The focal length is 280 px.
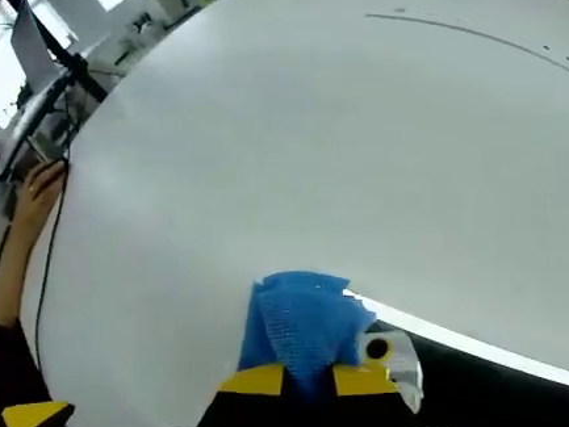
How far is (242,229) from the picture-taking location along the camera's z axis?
17.7 centimetres

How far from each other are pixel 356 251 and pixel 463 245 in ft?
0.20

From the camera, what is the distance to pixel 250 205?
18.4cm

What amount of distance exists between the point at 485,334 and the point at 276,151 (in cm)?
17.8

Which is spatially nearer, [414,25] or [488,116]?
[488,116]

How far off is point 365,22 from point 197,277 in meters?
0.33

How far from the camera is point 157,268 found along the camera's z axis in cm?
18.7

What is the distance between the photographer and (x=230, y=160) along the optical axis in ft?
0.69

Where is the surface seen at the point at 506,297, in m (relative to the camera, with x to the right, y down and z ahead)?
(0.117, 0.041, 0.107)

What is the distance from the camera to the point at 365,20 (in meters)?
0.27

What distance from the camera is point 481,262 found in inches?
4.74

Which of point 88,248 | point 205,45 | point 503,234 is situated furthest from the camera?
point 205,45

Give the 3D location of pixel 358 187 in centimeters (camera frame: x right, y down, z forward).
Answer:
(4.5, -1.7, 16.5)

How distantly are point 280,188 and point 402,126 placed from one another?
97 millimetres

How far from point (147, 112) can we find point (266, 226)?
0.856 ft

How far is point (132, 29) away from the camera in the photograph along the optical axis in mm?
3254

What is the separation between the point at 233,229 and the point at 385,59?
20.5cm

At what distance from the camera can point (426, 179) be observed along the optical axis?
0.502 ft

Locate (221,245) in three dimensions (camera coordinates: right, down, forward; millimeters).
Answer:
(-41, 20, 177)

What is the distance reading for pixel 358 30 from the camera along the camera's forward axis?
25.9 centimetres

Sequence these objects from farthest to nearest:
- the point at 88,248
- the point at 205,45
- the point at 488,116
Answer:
the point at 205,45 → the point at 88,248 → the point at 488,116

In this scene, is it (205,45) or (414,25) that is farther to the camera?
(205,45)
